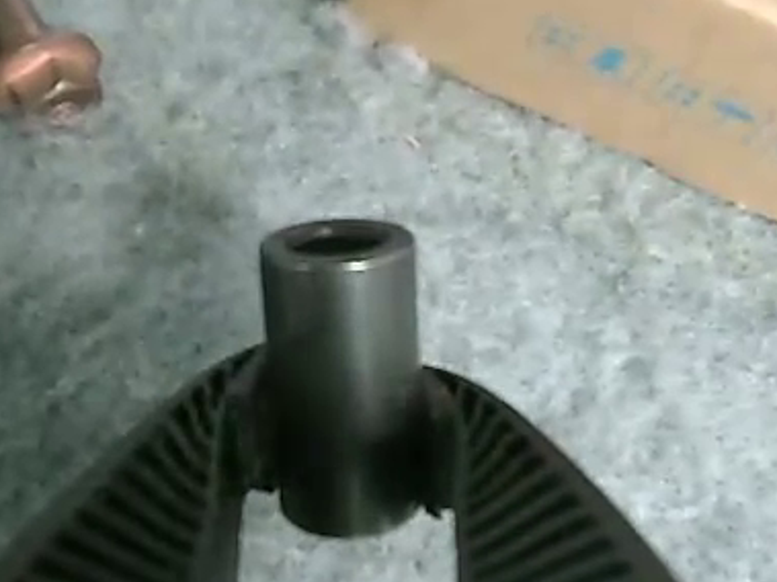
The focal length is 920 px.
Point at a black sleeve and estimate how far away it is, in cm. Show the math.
Location: (339, 296)
Endpoints: (351, 220), (351, 535)
Size in the image = 535 - 220 = 315 px
Actual size ≈ 3.9 cm
Depth = focal length * actual size / size in the image = 920 * 3.9 / 315 = 11.4 cm
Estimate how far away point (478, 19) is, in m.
0.160
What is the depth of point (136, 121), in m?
0.163
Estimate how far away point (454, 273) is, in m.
0.165
